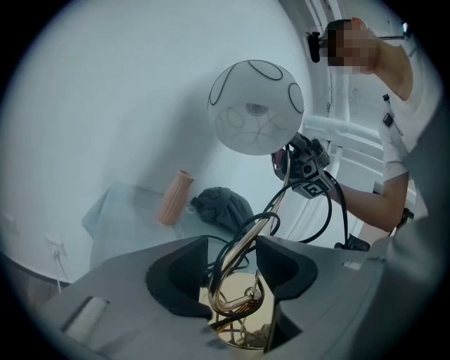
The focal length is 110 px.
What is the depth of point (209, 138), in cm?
39.1
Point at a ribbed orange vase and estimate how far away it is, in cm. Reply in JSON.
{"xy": [175, 197], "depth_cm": 20.6}
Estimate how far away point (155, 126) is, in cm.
26.7
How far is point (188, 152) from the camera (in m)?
0.35
